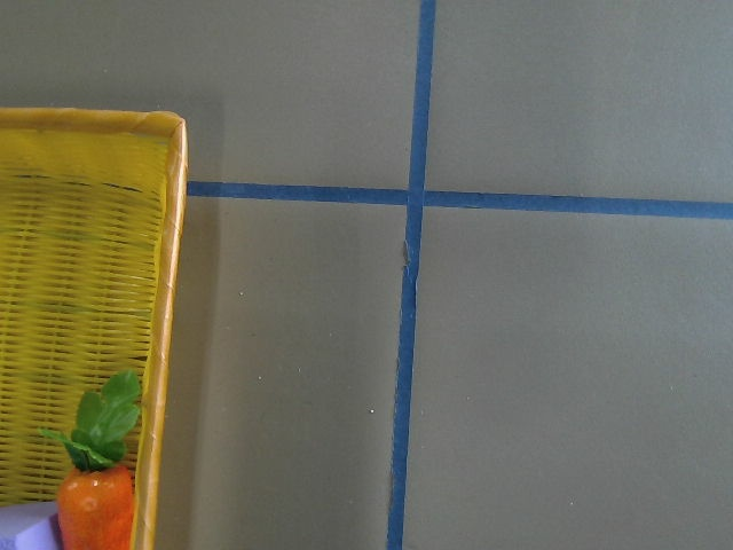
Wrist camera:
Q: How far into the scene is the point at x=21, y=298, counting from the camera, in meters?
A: 0.359
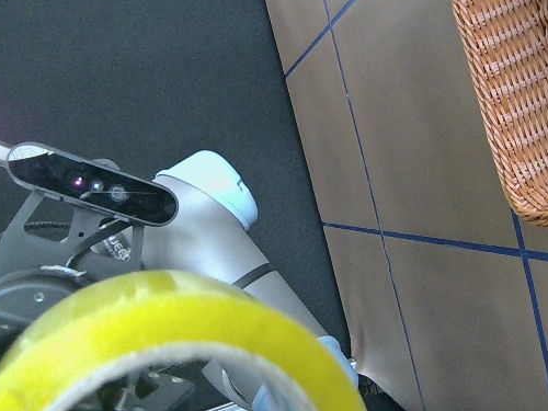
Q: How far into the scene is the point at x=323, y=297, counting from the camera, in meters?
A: 1.381
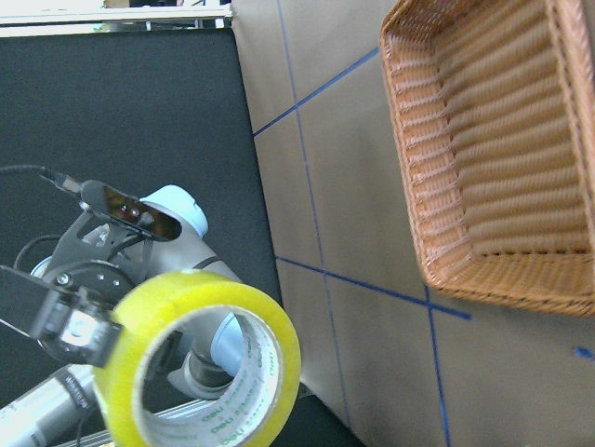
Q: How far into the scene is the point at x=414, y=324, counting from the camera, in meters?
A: 0.718
